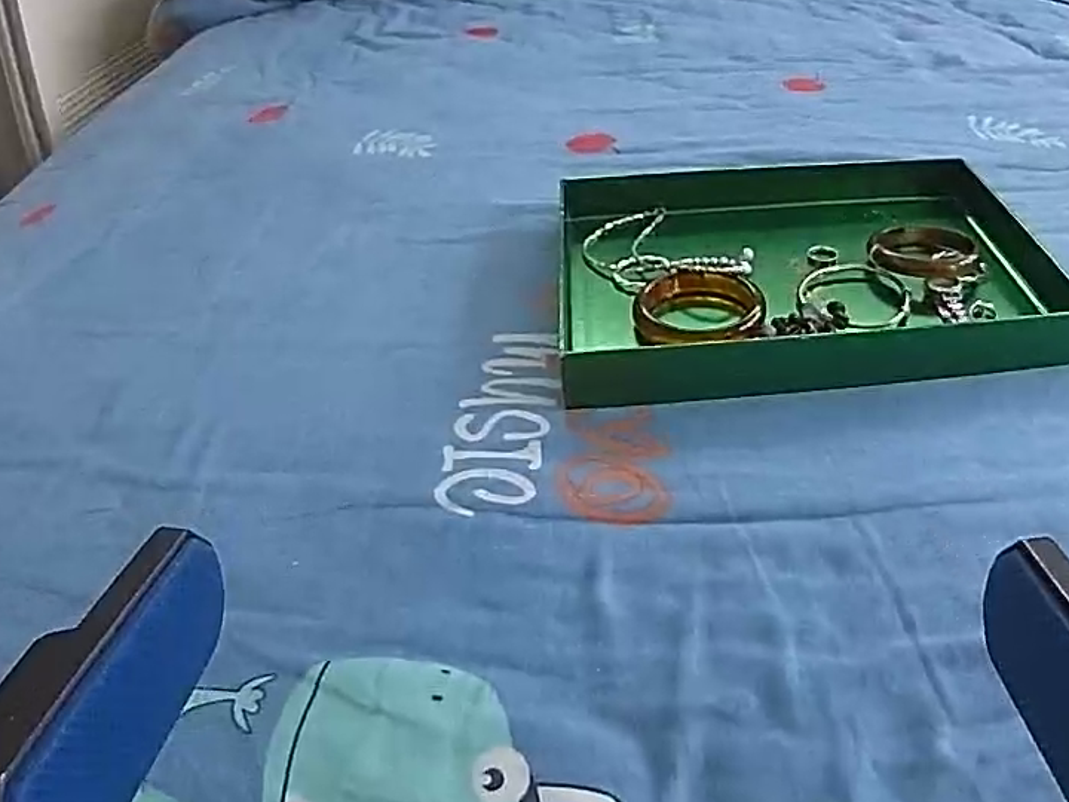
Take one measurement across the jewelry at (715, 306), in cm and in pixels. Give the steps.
Real size ≈ 7.8 cm
Opposite edges: (633, 306), (766, 306)
Apparent size = 766 - 633 = 133 px
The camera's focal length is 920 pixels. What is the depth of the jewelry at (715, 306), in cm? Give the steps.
Distance from the camera = focal length * real size / apparent size = 920 * 7.8 / 133 = 54.0 cm
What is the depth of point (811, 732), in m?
0.301
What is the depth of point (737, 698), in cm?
31.8
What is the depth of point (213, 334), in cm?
55.9
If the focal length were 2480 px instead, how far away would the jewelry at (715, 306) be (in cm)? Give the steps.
Distance from the camera = focal length * real size / apparent size = 2480 * 7.8 / 133 = 145.4 cm
